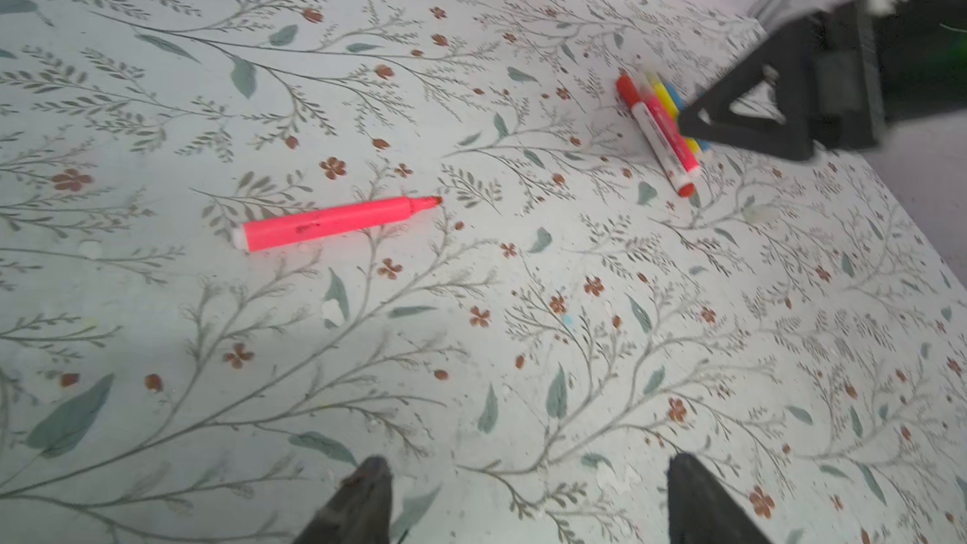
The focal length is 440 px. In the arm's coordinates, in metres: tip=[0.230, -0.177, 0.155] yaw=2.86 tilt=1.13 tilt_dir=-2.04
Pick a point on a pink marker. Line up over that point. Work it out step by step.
Pink marker: at (263, 234)
Going straight down, the gripper lands at: (410, 532)
Offset right in the image ~ -0.101 m
Offset up in the image ~ 0.128 m
Image right, in the arm's axes = (cos(yaw), sin(yaw)) = (cos(2.86), sin(2.86)) = (-0.961, 0.278)
Image up, in the arm's axes = (-sin(yaw), cos(yaw)) = (-0.278, -0.961)
Move = offset right * image right + offset up * image up = -0.101 * (-0.961, 0.278) + 0.128 * (-0.278, -0.961) = (0.061, -0.151) m
Goal = tip + move = (0.230, -0.177) + (0.061, -0.151) = (0.291, -0.328) m
Length of the move = sqrt(0.061**2 + (-0.151)**2) = 0.163 m
Lined up before the move (within 0.02 m)? 0.163 >= 0.02, so no
